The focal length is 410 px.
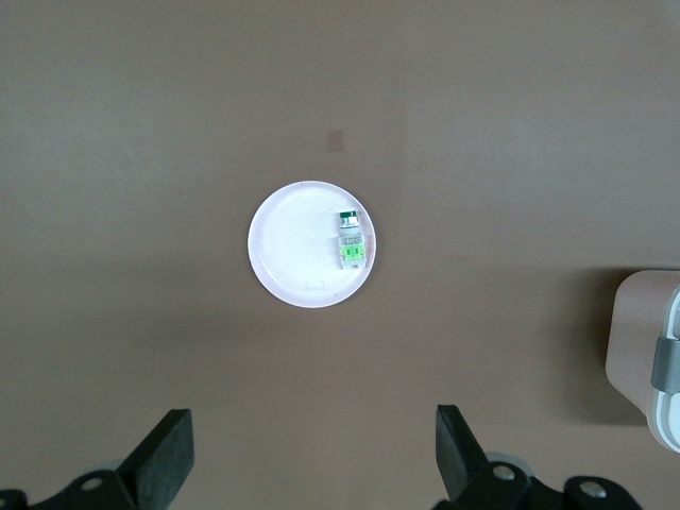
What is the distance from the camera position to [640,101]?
22.80 inches

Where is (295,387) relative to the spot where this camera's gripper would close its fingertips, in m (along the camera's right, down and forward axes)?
(-0.064, 0.137, 0.475)

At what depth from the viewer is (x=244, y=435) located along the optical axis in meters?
0.65

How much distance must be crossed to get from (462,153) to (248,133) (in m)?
0.31

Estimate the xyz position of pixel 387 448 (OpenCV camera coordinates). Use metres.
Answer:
(0.070, 0.303, 0.655)

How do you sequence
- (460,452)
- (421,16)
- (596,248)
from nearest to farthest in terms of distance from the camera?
(460,452), (421,16), (596,248)

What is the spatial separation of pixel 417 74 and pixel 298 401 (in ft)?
1.69

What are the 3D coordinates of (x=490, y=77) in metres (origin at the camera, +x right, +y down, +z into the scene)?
(0.206, -0.256, 0.574)

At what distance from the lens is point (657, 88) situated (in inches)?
22.71

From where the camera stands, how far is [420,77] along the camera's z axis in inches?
22.59

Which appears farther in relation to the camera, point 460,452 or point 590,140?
point 590,140

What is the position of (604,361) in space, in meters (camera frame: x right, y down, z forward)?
(0.405, 0.159, 0.635)

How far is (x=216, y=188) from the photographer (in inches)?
23.48

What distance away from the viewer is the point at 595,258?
611 millimetres

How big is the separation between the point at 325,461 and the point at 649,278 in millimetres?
545

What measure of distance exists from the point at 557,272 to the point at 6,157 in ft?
2.70

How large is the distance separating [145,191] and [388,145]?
1.178 feet

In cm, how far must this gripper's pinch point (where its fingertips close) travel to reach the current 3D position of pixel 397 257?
46.1

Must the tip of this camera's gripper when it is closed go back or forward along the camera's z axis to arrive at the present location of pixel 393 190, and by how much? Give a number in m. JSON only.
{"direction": "forward", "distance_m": 0.433}

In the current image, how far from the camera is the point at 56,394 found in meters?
0.64

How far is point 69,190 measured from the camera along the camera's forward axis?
59.6cm

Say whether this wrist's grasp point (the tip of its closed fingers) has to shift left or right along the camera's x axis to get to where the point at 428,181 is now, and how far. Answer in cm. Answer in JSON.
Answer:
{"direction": "right", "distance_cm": 13.3}

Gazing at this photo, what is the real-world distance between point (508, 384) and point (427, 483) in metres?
0.21

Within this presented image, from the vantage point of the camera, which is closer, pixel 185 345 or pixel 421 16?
pixel 421 16

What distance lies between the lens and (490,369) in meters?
0.64

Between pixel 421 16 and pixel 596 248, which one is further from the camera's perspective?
pixel 596 248

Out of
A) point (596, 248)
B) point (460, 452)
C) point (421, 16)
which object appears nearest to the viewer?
point (460, 452)
